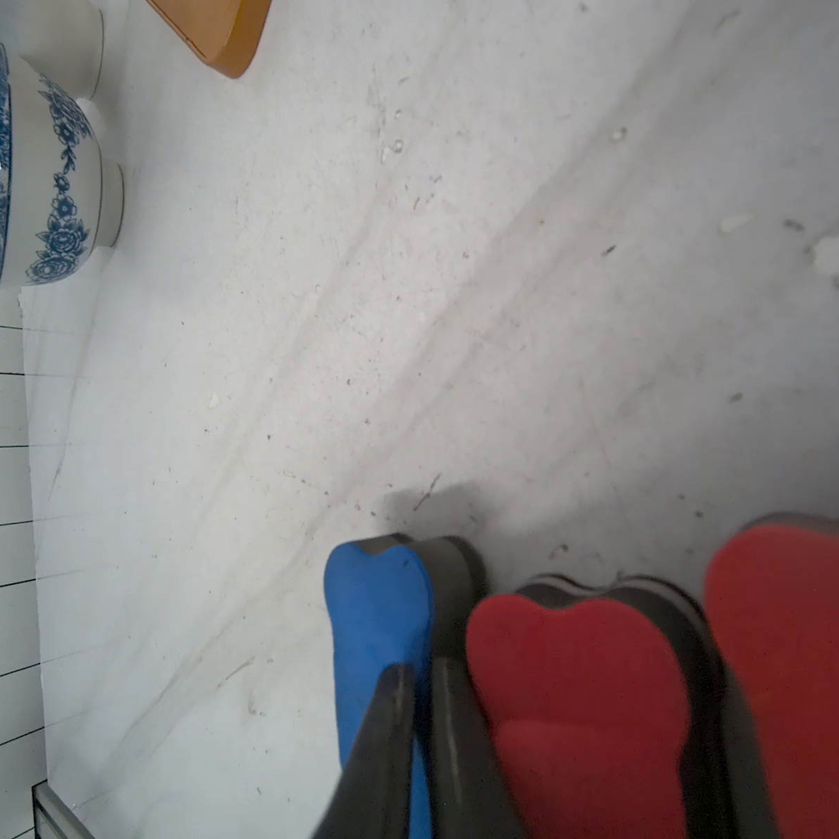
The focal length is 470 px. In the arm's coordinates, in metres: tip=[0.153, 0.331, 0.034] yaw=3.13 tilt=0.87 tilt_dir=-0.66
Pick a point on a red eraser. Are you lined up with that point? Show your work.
Red eraser: pixel (580, 675)
Going straight down, the gripper lands at: (482, 654)
Offset right in the image ≈ 0.034 m
Offset up in the image ≈ 0.013 m, after correcting for the viewing angle (in raw pixels, the point is below the landing spot)
Image right, in the arm's axes = (cos(yaw), sin(yaw)) = (cos(3.13), sin(3.13)) = (-1.000, 0.012)
Image up, in the arm's axes = (-sin(yaw), cos(yaw)) = (-0.012, -1.000)
Move = offset right × image right + offset up × image up = 0.034 × (-1.000, 0.012) + 0.013 × (-0.012, -1.000) = (-0.034, -0.013) m
New position = tip + move = (0.153, 0.331) + (-0.034, -0.013) = (0.119, 0.318) m
Length of the move = √((-0.034)² + (-0.013)²) = 0.036 m
Lined up (within 0.02 m)? 0.036 ≥ 0.02, so no
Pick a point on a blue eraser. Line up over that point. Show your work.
Blue eraser: pixel (381, 603)
Going straight down, the gripper lands at: (482, 654)
Offset right in the image ≈ -0.006 m
Offset up in the image ≈ 0.015 m
Image right, in the arm's axes = (cos(yaw), sin(yaw)) = (cos(3.13), sin(3.13)) = (-1.000, 0.012)
Image up, in the arm's axes = (-sin(yaw), cos(yaw)) = (-0.012, -1.000)
Move = offset right × image right + offset up × image up = -0.006 × (-1.000, 0.012) + 0.015 × (-0.012, -1.000) = (0.006, -0.015) m
New position = tip + move = (0.153, 0.331) + (0.006, -0.015) = (0.159, 0.316) m
Length of the move = √(0.006² + (-0.015)²) = 0.016 m
Lined up to begin with (within 0.02 m)? 0.016 < 0.02, so yes
